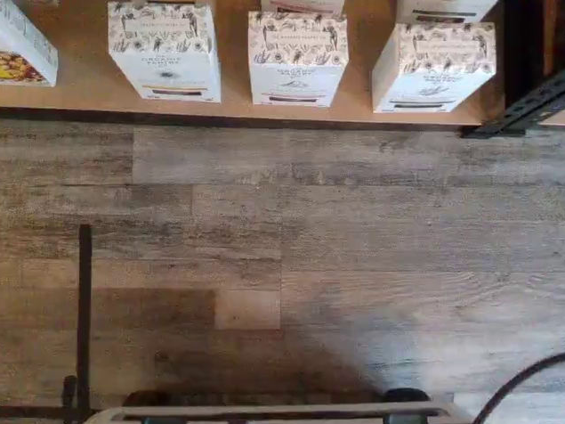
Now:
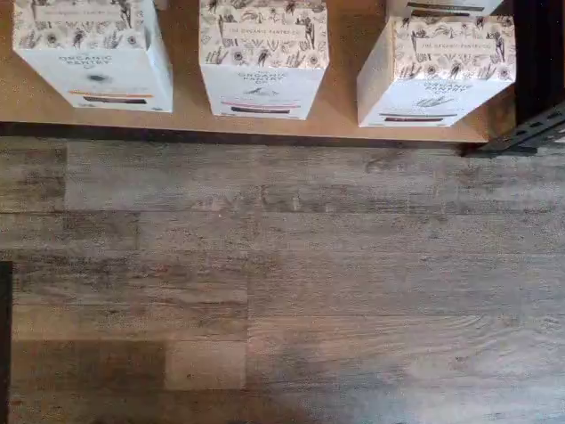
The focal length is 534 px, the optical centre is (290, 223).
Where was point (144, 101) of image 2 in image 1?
[200, 93]
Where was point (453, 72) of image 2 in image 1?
[446, 67]
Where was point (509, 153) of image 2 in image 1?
[501, 135]
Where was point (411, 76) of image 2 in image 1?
[413, 70]
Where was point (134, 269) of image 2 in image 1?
[189, 231]
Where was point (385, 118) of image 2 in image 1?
[395, 105]
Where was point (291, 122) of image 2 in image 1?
[318, 109]
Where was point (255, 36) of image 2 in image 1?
[291, 41]
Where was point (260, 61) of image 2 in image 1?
[295, 61]
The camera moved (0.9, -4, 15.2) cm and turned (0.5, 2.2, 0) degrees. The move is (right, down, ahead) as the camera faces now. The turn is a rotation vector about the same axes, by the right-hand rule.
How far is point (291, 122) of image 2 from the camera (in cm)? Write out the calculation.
Same point in image 1: (318, 109)
Lens distortion: small
Without the rotation = (318, 109) rotated by (-0.5, -2.2, 0) degrees = (297, 114)
Parallax in y = 114 − 122 = -8 px, too small to triangulate
Depth ≈ 68.6 cm
